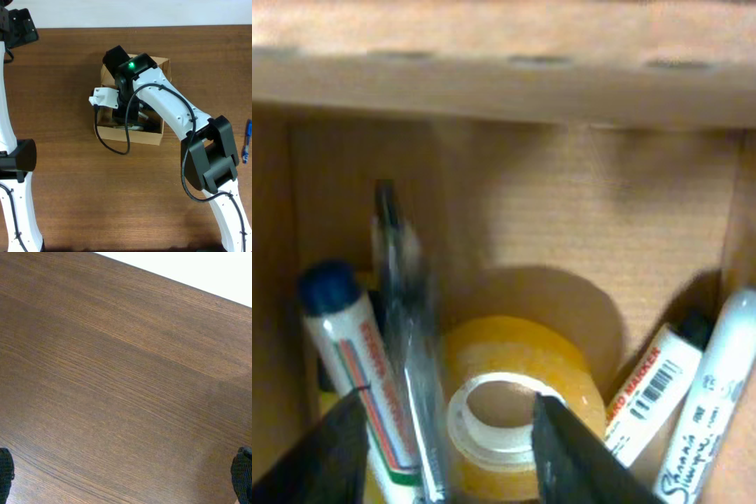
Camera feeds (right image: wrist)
Operator: Operator question: is the blue-capped marker @ (342, 367) on the right of the gripper? Return a boolean.
Robot: False
Operator: What is the fingertip distance to the white marker @ (725, 377)? Tell me briefly.
Robot: Measured from the fingertips, the white marker @ (725, 377) is 7.8 centimeters away.
Operator: Do you know how far the fingertips are from the tape roll @ (513, 399)? Tell me briefly.
Robot: The Euclidean distance from the gripper fingertips to the tape roll @ (513, 399) is 6.2 centimeters.
